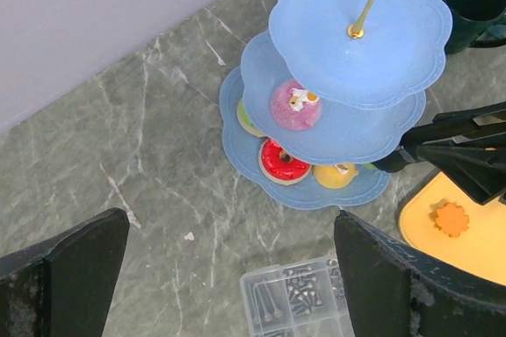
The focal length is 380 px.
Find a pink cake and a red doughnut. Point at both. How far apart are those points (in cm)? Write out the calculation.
Pink cake: at (295, 116), depth: about 39.4 cm
Red doughnut: at (285, 169), depth: about 48.0 cm
Offset across the image: about 5.5 cm
Depth offset = 48.0 - 39.4 = 8.6 cm
Total distance = sqrt(offset across the image^2 + depth offset^2) = sqrt(5.5^2 + 8.6^2) = 10.2 cm
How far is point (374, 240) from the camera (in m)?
0.106
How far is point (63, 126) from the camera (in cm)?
52.4
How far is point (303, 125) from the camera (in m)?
0.404
